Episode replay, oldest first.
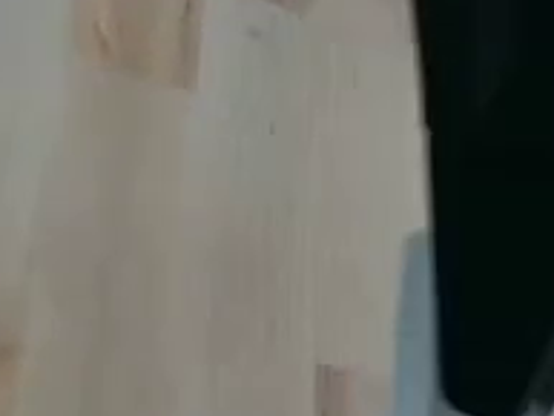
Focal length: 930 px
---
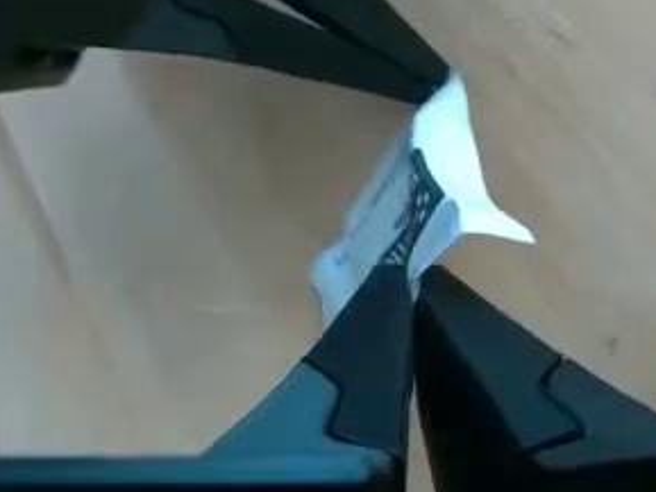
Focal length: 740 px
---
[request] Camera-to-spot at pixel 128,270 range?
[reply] 0.184m
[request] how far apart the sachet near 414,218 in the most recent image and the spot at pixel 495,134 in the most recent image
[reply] 0.030m
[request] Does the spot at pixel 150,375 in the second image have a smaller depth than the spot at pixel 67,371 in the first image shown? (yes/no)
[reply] yes
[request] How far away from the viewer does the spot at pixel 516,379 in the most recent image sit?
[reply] 0.072m
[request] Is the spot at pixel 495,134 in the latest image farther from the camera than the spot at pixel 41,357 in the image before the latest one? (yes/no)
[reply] no
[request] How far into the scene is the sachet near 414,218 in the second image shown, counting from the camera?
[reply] 0.118m
